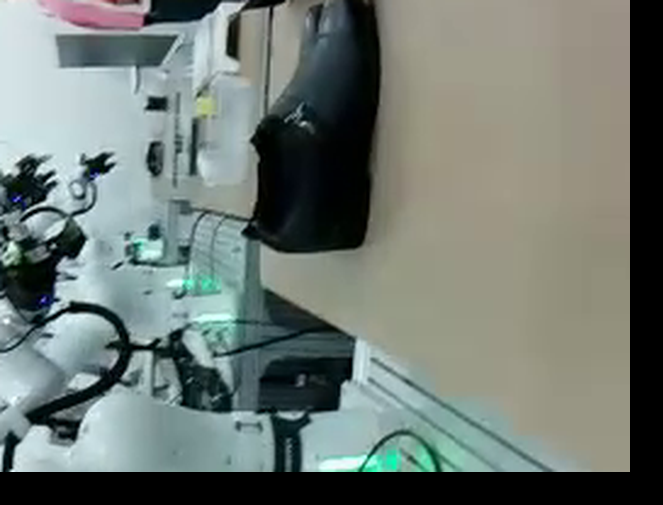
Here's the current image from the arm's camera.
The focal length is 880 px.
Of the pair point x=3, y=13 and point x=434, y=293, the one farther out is point x=3, y=13.
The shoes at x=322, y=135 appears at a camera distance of 821 millimeters.
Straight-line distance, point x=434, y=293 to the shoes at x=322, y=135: 211 millimeters.
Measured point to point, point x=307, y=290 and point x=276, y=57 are 401 millimeters apart.
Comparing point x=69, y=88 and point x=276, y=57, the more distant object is point x=69, y=88.
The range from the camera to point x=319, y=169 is 819 millimeters.
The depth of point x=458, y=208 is 655 millimeters.
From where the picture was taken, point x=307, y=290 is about 1049 millimeters away.
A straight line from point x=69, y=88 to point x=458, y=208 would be 5001 millimeters long.
